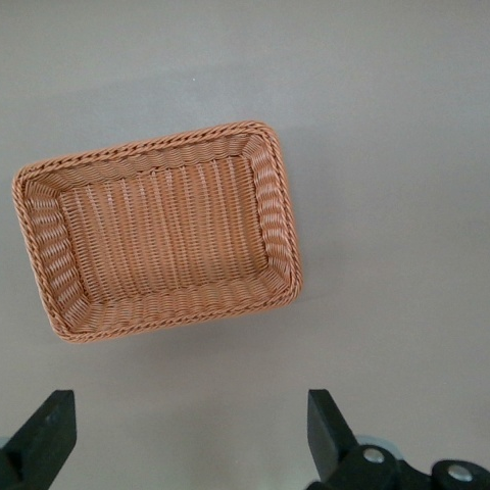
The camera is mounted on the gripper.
Input: Find the true width of the brown wicker basket.
Options: 23.8cm | 37.4cm
Output: 23.8cm
Input: Tell me how long the brown wicker basket is, end to end.
Options: 23.7cm | 48.8cm | 34.0cm
Output: 34.0cm
Input: Could you estimate how far the brown wicker basket is from the camera?
Options: 56.1cm | 97.4cm
Output: 56.1cm
